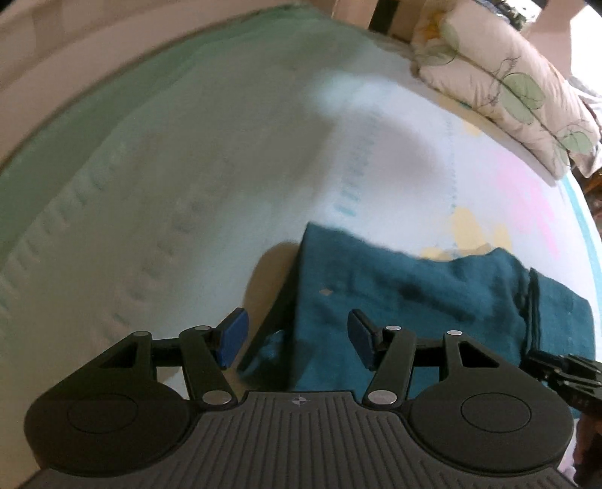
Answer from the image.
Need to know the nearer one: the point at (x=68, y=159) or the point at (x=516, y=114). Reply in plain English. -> Looks like the point at (x=68, y=159).
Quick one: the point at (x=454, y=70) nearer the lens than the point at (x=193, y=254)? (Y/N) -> N.
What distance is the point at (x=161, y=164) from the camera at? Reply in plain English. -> The depth is 270 mm.
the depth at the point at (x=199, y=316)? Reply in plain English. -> I'd say 202 mm.
